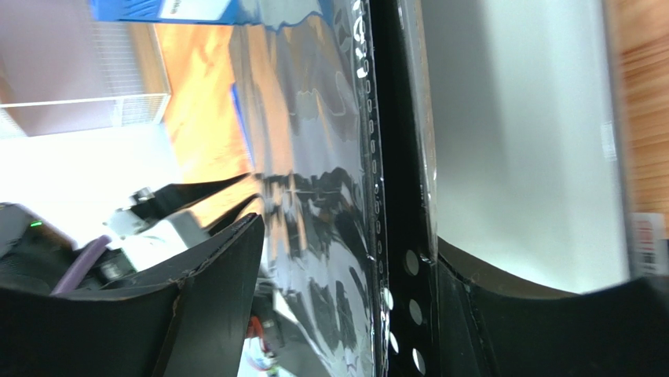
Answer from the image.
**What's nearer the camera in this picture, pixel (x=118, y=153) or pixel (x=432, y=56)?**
Pixel (x=432, y=56)

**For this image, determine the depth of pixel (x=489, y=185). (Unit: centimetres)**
17 cm

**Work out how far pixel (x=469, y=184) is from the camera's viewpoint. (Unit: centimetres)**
17 cm

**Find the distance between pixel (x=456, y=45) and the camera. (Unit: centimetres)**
16 cm

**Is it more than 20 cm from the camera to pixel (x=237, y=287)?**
No

